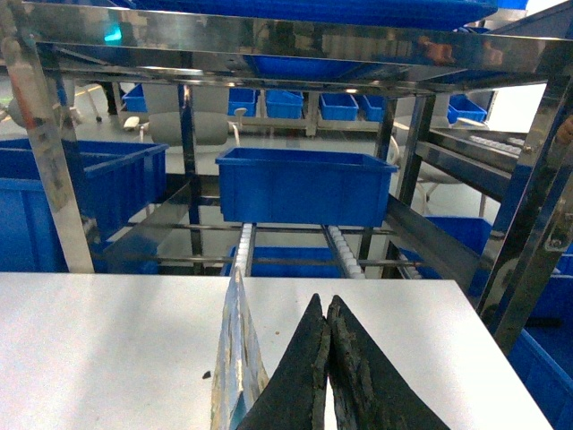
> Report the depth value at the surface at x=4, y=349. Report lengths in inches. No need to be exact.
Around 16 inches
> How far does the surface at x=392, y=21 lie from the point of view of this shot, in inches? No need to be exact.
Around 17 inches
> Answer this for the image: the surface at x=128, y=182 closer to the camera than the surface at x=338, y=20? Write 1 for yes and 0 for no.
0
